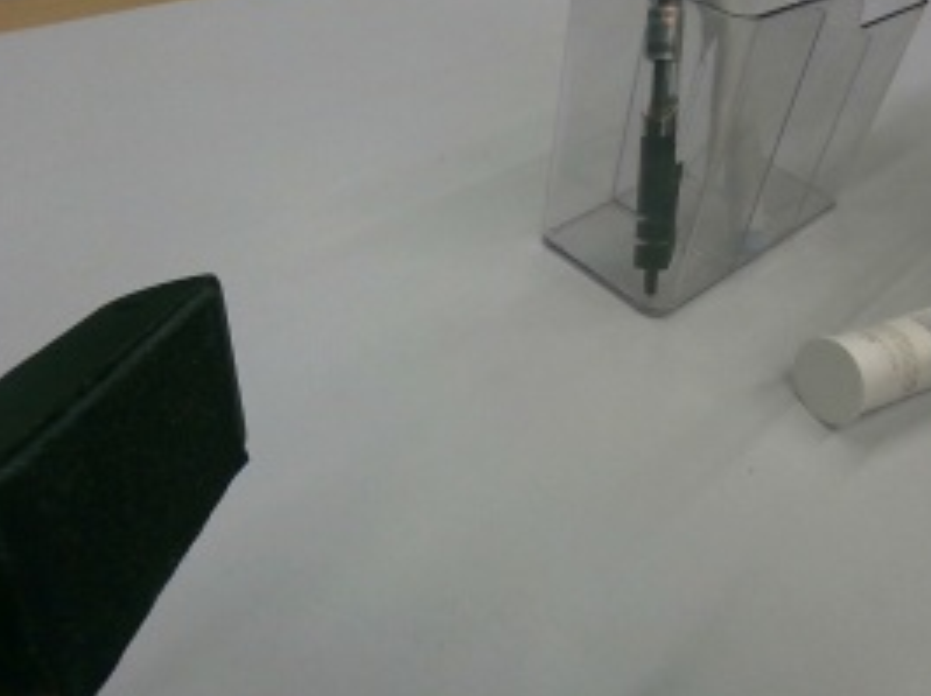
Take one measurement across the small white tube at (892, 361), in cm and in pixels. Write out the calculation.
Physical span ≈ 2.3 cm
Edge pixels: (882, 324), (903, 398)
Span in the image = √((903 - 882)² + (398 - 324)²) = 77 px
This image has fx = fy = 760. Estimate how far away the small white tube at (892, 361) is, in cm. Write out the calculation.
Distance from the camera = focal length · physical span / span in the image = 760 · 2.3 / 77 = 22.7 cm
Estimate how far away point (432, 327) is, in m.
0.24
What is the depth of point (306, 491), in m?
0.19
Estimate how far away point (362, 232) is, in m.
0.28
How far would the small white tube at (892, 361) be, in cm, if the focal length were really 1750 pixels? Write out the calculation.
Distance from the camera = focal length · physical span / span in the image = 1750 · 2.3 / 77 = 52.3 cm
